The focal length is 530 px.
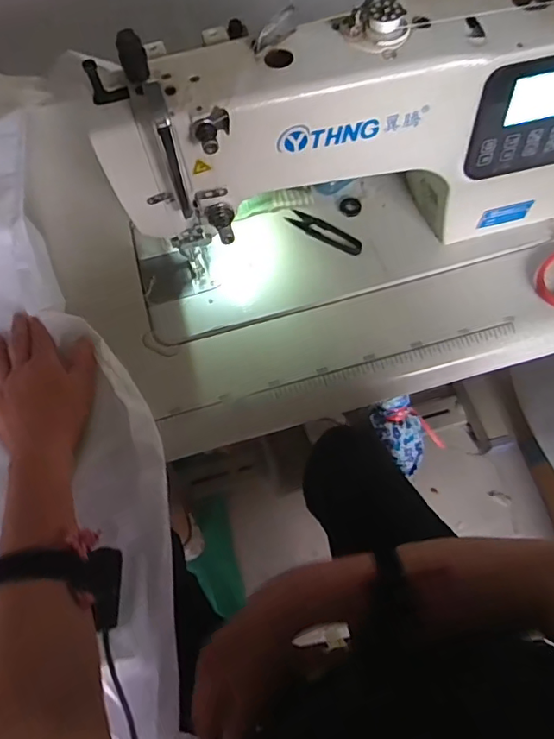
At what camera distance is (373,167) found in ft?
1.505

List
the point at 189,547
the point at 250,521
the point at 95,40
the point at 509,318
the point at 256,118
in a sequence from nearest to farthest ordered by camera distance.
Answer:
the point at 256,118, the point at 509,318, the point at 189,547, the point at 250,521, the point at 95,40

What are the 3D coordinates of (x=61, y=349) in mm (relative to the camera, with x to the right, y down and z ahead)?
(-221, -21, 540)

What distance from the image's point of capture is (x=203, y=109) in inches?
15.00

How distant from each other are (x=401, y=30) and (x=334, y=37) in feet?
0.168

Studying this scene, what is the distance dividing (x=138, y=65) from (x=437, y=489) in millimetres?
1086

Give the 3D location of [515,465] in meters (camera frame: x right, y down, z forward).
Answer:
(0.545, 0.220, 1.201)

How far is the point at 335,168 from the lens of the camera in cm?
45.1

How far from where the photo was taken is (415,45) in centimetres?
39.9

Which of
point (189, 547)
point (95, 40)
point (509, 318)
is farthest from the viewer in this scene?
point (95, 40)

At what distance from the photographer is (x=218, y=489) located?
123.0 cm

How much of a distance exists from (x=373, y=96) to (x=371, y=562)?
1.203ft

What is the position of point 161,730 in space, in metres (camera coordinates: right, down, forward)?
(-0.097, 0.303, 0.441)

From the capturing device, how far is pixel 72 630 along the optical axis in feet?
1.318

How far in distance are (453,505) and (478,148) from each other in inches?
36.83

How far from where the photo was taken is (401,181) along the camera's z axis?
637 millimetres

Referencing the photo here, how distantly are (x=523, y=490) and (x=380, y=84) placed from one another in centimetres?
103.6

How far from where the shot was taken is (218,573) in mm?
1176

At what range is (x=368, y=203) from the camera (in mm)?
630

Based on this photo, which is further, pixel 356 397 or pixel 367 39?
pixel 356 397

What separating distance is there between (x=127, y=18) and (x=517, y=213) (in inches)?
90.44

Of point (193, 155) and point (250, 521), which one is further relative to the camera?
point (250, 521)
